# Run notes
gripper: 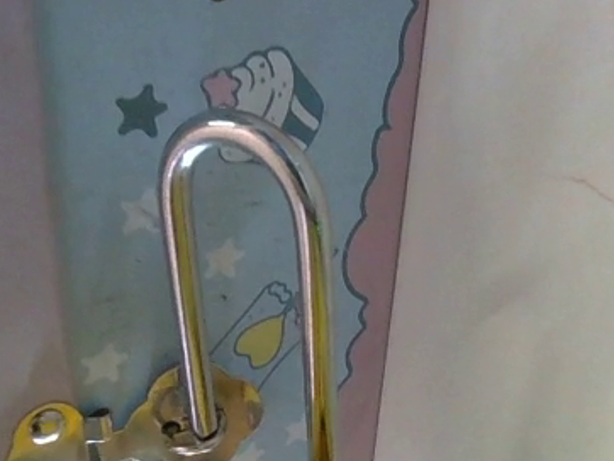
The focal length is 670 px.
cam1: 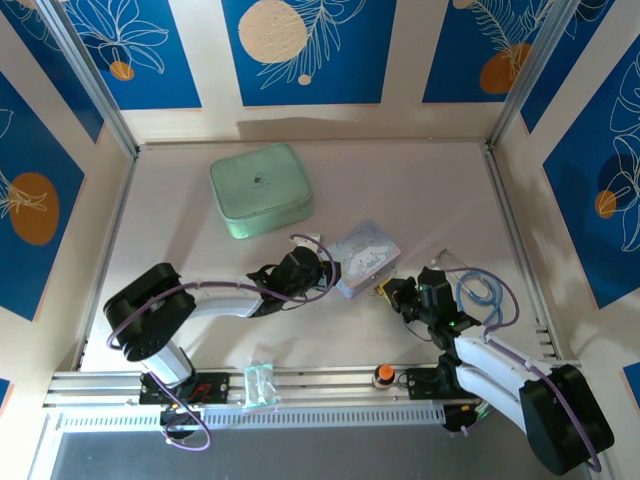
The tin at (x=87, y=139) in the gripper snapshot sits 7.7 cm from the camera.
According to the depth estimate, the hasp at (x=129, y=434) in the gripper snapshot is 9.6 cm from the camera.
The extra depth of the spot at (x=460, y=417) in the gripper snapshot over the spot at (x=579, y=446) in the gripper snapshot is 2.1 cm.
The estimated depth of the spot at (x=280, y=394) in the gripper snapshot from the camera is 11.8 cm.
